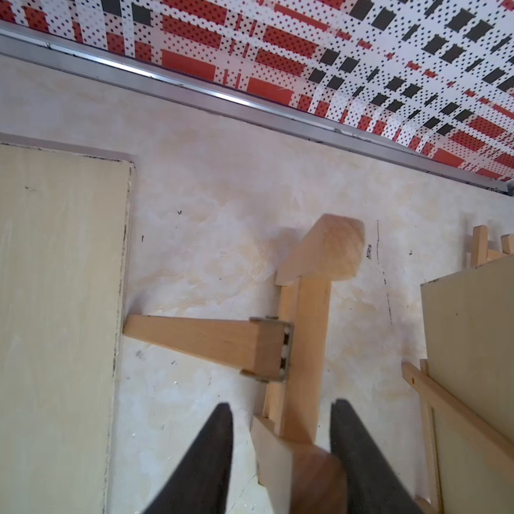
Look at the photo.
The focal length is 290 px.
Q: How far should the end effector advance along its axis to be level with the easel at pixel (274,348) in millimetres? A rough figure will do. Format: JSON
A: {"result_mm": 23}
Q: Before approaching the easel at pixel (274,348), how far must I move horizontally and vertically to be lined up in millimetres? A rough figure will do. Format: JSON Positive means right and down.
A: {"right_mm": -2, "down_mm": -6}
